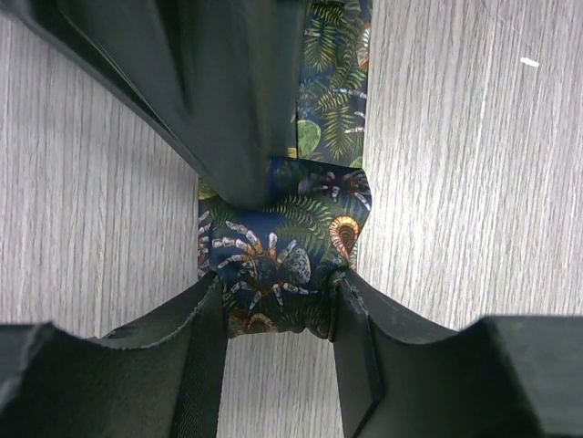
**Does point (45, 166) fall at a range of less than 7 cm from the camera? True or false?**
False

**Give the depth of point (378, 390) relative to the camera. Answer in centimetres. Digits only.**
7.3

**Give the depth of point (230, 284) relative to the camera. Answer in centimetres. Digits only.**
12.4

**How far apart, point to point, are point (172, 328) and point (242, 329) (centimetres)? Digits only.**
5.4

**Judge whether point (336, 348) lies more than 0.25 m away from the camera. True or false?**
False

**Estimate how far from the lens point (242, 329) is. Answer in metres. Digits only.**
0.129

